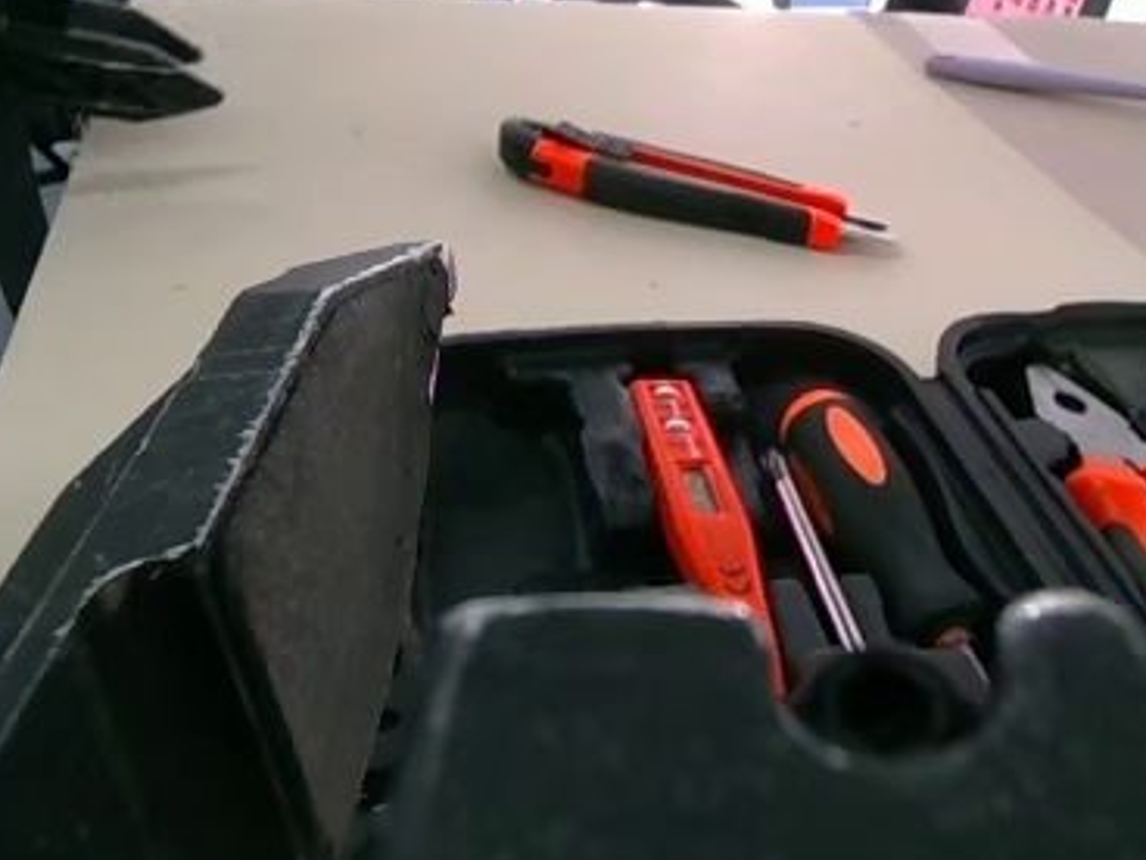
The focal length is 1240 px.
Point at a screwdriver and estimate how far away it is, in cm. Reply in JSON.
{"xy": [861, 490], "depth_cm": 28.1}
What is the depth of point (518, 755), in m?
0.046
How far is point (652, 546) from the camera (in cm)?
27.3
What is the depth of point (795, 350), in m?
0.333
